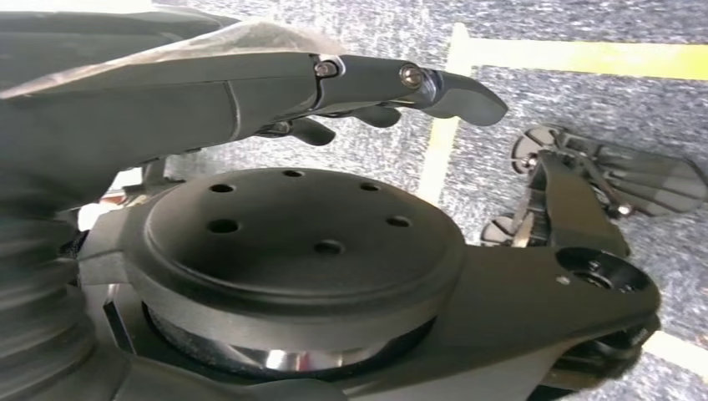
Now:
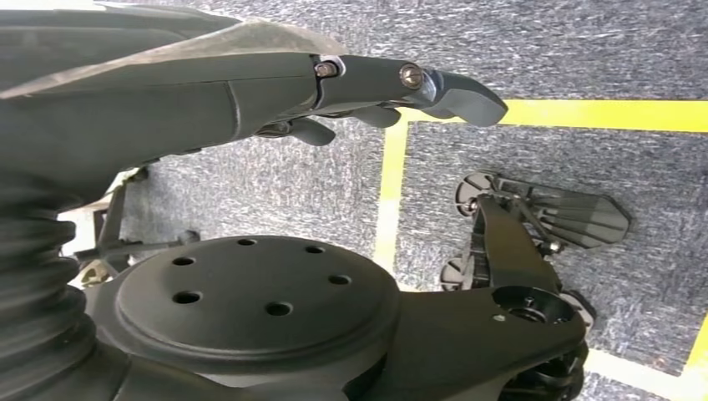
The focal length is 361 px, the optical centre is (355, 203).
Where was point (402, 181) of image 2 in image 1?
[455, 132]
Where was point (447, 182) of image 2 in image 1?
[504, 135]
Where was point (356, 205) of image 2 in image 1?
[402, 155]
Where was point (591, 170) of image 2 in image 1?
[677, 129]
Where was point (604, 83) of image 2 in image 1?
out of view
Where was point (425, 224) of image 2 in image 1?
[473, 179]
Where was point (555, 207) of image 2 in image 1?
[624, 169]
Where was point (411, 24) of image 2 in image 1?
out of view
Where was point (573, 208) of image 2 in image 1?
[644, 171]
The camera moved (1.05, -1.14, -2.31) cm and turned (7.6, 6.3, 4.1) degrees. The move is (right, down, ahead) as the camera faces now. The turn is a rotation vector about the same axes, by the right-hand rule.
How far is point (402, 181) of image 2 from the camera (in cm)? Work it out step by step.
In image 1: (455, 132)
Lens distortion: small
Corrected for the turn = (455, 132) rotated by (-7.6, -6.3, -4.1) degrees = (409, 177)
Parallax in x = 409 - 402 = 7 px, too small to triangulate
Depth ≈ 81.8 cm
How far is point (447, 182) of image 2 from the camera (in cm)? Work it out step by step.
In image 1: (504, 135)
Lens distortion: small
Corrected for the turn = (504, 135) rotated by (-7.6, -6.3, -4.1) degrees = (454, 177)
Parallax in x = 454 - 447 = 7 px, too small to triangulate
Depth ≈ 79.7 cm
